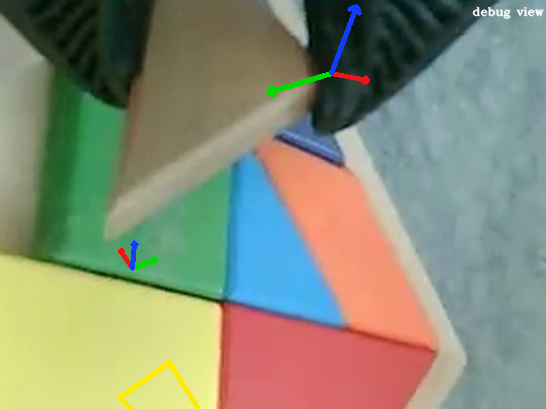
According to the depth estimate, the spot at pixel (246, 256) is 6.5 in from the camera.
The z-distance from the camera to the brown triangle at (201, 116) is 4.4 in.
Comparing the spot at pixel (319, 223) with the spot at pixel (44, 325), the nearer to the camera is the spot at pixel (44, 325).
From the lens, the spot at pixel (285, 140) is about 7.1 in away.
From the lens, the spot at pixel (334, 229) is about 7.3 in away.
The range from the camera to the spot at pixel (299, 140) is 7.2 in.
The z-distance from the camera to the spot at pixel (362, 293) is 7.4 in.
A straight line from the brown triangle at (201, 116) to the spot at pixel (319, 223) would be 2.9 in long.
